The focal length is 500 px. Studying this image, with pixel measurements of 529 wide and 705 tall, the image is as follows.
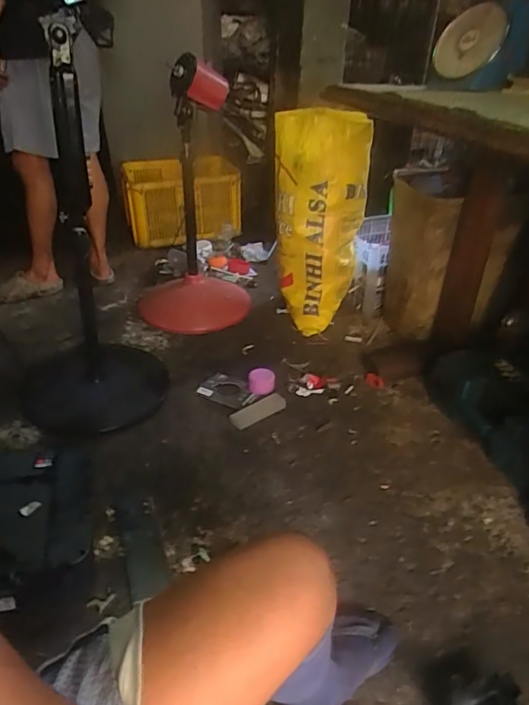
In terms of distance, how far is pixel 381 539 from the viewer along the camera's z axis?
3.370ft

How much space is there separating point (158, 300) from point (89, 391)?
0.535m

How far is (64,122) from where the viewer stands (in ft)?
3.691

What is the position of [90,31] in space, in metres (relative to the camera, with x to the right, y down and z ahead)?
(-0.607, -1.120, 1.745)

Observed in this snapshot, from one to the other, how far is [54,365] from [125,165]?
4.211 feet

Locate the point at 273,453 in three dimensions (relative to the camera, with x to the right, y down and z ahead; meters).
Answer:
(0.021, 0.243, 1.208)

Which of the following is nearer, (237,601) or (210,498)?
(237,601)

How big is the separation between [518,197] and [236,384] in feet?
2.991

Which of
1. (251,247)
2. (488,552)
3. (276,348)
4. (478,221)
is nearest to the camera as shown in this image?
(488,552)

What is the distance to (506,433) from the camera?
1143 mm

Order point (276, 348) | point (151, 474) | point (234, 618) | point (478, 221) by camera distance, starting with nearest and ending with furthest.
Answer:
point (234, 618) → point (151, 474) → point (478, 221) → point (276, 348)

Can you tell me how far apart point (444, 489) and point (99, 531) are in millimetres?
745

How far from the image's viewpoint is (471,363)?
1347 millimetres

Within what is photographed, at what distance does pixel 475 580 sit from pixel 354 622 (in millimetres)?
271

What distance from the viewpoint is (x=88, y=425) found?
4.141 feet

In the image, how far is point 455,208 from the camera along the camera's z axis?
4.267 feet

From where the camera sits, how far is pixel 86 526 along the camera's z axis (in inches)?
34.16

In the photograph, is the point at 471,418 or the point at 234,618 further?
the point at 471,418

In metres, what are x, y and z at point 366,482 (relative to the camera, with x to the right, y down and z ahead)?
(0.235, 0.298, 1.149)

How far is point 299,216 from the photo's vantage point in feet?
4.932

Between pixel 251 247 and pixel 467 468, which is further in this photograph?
pixel 251 247

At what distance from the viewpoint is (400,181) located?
1457 millimetres

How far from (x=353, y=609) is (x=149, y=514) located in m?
0.444
